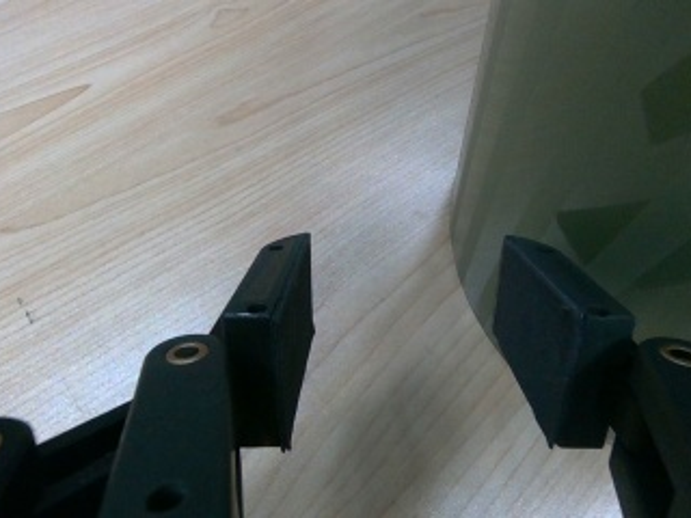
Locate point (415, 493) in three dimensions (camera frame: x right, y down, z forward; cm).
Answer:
(2.1, 6.9, 13.7)

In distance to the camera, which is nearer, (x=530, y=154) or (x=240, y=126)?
(x=530, y=154)

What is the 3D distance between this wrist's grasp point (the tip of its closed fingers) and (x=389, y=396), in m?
0.05

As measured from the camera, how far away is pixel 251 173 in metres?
0.19

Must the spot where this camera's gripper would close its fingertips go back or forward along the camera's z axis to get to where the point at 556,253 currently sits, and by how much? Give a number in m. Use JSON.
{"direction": "back", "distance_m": 0.018}

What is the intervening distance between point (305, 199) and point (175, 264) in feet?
0.17

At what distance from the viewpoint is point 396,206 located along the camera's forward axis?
181mm

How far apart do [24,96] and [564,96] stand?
21.8cm

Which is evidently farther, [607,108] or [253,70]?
[253,70]

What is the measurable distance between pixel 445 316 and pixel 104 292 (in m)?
0.12

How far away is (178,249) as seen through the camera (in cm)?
17.2

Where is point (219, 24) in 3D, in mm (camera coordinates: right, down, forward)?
(-61, -113, 227)

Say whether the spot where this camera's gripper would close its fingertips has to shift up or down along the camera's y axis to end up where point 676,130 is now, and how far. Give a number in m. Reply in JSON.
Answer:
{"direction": "up", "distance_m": 0.030}

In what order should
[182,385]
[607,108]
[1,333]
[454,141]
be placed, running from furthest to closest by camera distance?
[454,141] > [1,333] > [607,108] > [182,385]

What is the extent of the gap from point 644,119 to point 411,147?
0.12 metres

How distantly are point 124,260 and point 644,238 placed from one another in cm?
16.0

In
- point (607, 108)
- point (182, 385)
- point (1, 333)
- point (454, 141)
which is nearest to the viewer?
point (182, 385)

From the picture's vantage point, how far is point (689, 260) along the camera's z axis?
3.68 inches

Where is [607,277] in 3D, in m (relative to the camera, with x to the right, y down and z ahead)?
(0.054, 0.004, 0.094)

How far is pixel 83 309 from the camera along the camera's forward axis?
16.1 centimetres

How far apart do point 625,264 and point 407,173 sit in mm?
109

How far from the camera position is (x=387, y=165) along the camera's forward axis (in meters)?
0.19

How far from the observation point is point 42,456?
0.202 feet

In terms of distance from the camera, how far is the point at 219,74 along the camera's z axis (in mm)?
212

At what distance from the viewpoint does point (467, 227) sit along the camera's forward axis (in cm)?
15.5

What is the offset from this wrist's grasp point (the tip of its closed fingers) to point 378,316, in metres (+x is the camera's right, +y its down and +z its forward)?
(-0.003, 0.013, 0.049)
